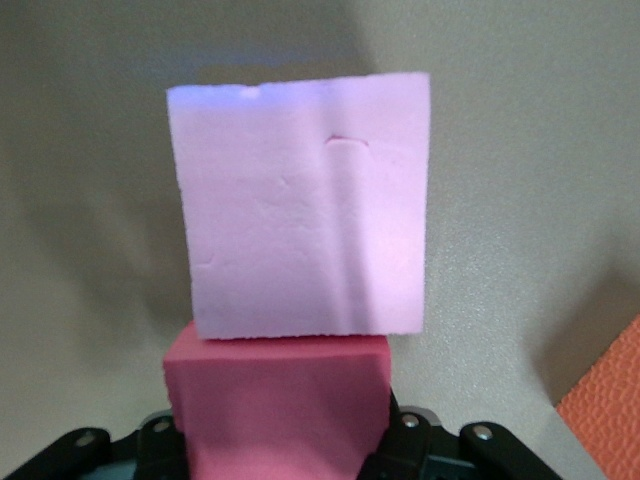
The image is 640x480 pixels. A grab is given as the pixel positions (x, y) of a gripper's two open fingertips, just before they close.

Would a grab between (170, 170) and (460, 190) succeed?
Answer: Yes

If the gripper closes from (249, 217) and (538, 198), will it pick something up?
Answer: No

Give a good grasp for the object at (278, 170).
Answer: [[175, 188], [457, 208]]

